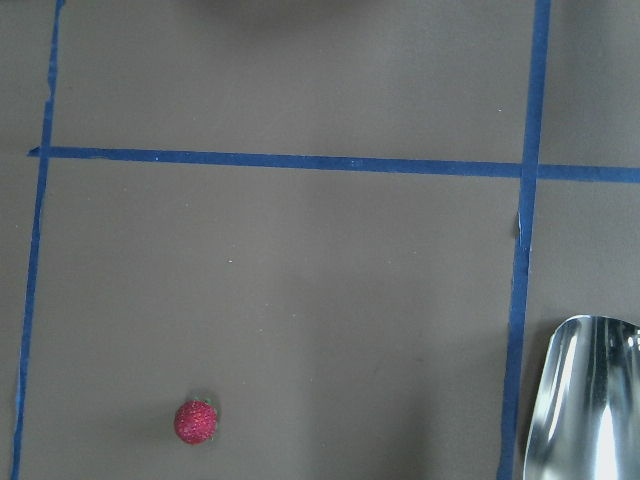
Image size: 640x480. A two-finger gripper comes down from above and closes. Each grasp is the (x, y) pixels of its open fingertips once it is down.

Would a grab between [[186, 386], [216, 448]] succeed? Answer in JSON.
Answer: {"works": true}

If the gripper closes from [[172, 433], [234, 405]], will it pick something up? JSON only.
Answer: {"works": true}

